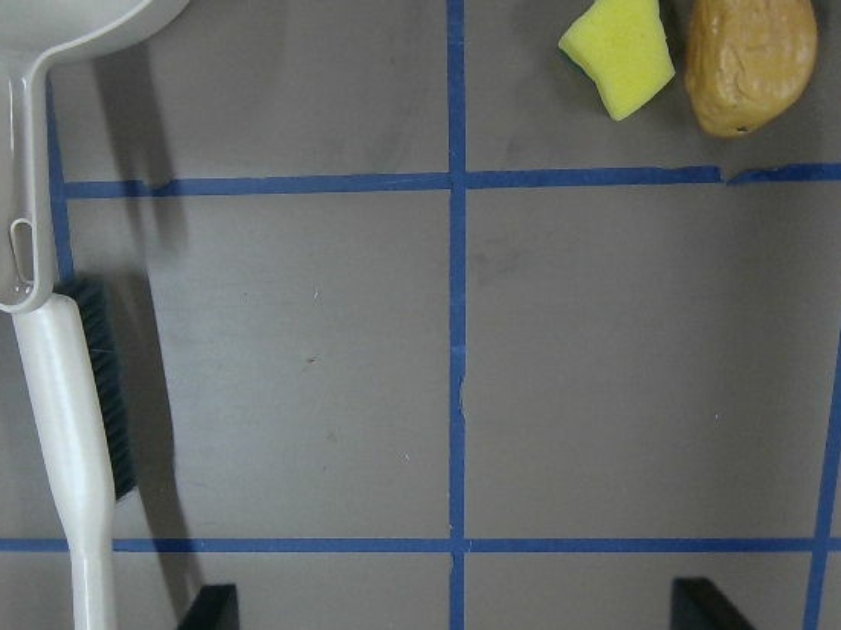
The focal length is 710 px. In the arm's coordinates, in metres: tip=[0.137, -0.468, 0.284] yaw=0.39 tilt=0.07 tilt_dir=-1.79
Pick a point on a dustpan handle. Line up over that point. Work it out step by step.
Dustpan handle: pixel (19, 234)
Spot straight below the gripper: (440, 362)
Offset right in the picture ≈ -0.212 m
Offset up in the picture ≈ 0.086 m
Picture right, in the arm's axes = (cos(yaw), sin(yaw)) = (cos(0.39), sin(0.39)) = (0.925, 0.380)
Picture up, in the arm's axes = (-sin(yaw), cos(yaw)) = (-0.380, 0.925)
Move = offset right * picture right + offset up * picture up = -0.212 * (0.925, 0.380) + 0.086 * (-0.380, 0.925) = (-0.229, -0.001) m
Target = tip + move = (0.137, -0.468) + (-0.229, -0.001) = (-0.092, -0.469) m
Distance to move = sqrt((-0.229)^2 + (-0.001)^2) = 0.229 m
Lined up already (within 0.02 m)? 0.229 >= 0.02, so no
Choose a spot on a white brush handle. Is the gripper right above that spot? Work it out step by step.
White brush handle: pixel (49, 330)
Spot straight below the gripper: (440, 362)
Offset right in the picture ≈ -0.214 m
Offset up in the picture ≈ 0.034 m
Picture right, in the arm's axes = (cos(yaw), sin(yaw)) = (cos(0.39), sin(0.39)) = (0.925, 0.380)
Picture up, in the arm's axes = (-sin(yaw), cos(yaw)) = (-0.380, 0.925)
Move = offset right * picture right + offset up * picture up = -0.214 * (0.925, 0.380) + 0.034 * (-0.380, 0.925) = (-0.211, -0.050) m
Target = tip + move = (0.137, -0.468) + (-0.211, -0.050) = (-0.074, -0.518) m
Distance to move = sqrt((-0.211)^2 + (-0.050)^2) = 0.217 m
Lined up (within 0.02 m)? 0.217 >= 0.02, so no
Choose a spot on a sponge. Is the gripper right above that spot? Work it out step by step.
Sponge: pixel (618, 45)
Spot straight below the gripper: (440, 362)
Offset right in the picture ≈ 0.097 m
Offset up in the picture ≈ 0.175 m
Picture right, in the arm's axes = (cos(yaw), sin(yaw)) = (cos(0.39), sin(0.39)) = (0.925, 0.380)
Picture up, in the arm's axes = (-sin(yaw), cos(yaw)) = (-0.380, 0.925)
Move = offset right * picture right + offset up * picture up = 0.097 * (0.925, 0.380) + 0.175 * (-0.380, 0.925) = (0.023, 0.199) m
Target = tip + move = (0.137, -0.468) + (0.023, 0.199) = (0.160, -0.269) m
Distance to move = sqrt(0.023^2 + 0.199^2) = 0.200 m
Lined up (within 0.02 m)? 0.200 >= 0.02, so no
